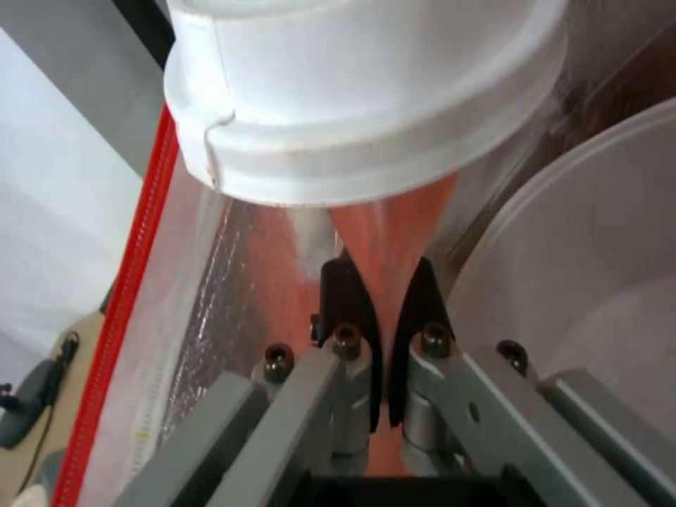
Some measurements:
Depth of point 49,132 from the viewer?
about 55.5 centimetres

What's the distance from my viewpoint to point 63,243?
about 69.6 centimetres

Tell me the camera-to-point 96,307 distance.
about 80.8 centimetres

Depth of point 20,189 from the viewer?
about 62.5 centimetres

